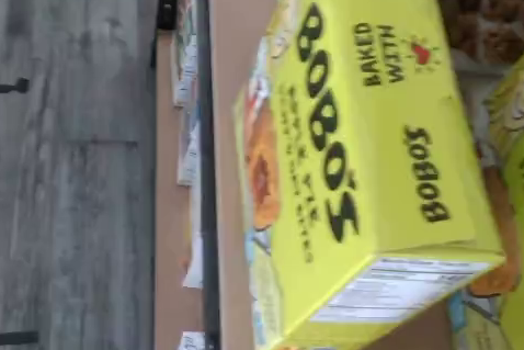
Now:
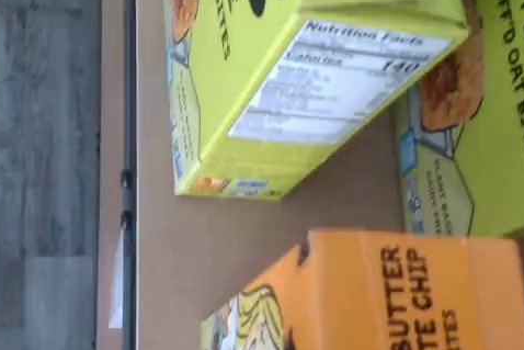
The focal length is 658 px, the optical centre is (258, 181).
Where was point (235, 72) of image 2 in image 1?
[317, 276]
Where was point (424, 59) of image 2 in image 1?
[470, 273]
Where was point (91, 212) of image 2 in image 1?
[146, 334]
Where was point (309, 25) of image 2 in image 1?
[382, 260]
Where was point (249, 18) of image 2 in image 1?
[329, 239]
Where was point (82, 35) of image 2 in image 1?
[137, 166]
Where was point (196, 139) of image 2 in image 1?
[278, 317]
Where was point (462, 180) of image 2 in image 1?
[508, 345]
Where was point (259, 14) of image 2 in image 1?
[338, 240]
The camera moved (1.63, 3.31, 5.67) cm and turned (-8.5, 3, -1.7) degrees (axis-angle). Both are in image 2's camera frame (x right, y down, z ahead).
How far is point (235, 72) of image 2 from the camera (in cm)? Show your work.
Same point in image 1: (317, 276)
Lens distortion: small
With the camera's turn undone = (317, 276) rotated by (8.5, -3, 1.7) degrees = (281, 179)
Disparity in y = 179 - 72 = 107 px
Pixels from centre = 179 - 181 = -2 px
Depth = (focal length * move down - pixels from centre * move ahead) / disparity = (658 * 3.31 - (-2) * 5.67) / 107 = (2177.98 - (-11.34)) / 107 = 2189.32 / 107 = 20.5 cm
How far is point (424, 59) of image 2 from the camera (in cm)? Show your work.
Same point in image 1: (470, 273)
Lens distortion: small
With the camera's turn undone = (470, 273) rotated by (8.5, -3, 1.7) degrees = (429, 180)
Disparity in y = 180 - 59 = 121 px
Pixels from centre = 180 - 181 = -1 px
Depth = (focal length * move down - pixels from centre * move ahead) / disparity = (658 * 3.31 - (-1) * 5.67) / 121 = (2177.98 - (-5.67)) / 121 = 2183.65 / 121 = 18.0 cm
